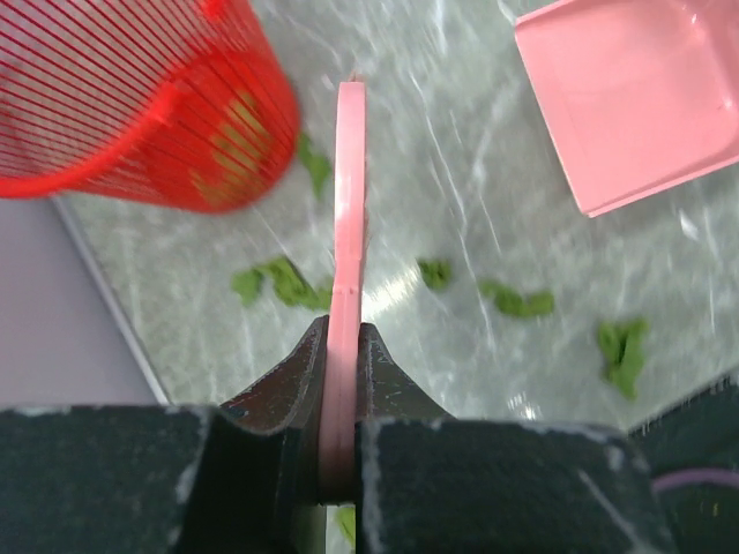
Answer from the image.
For the log: distance between point column 276, row 313 and point column 131, row 40, in cm?
30.4
What's the length of the vector from point column 553, row 174 to point column 133, row 388, in cm?
48.4
camera-to-point column 133, row 388 minus camera-to-point column 562, row 298, in cm?
8.9
Give me the range from the camera to point column 276, row 313. I need it in cm.
45.8
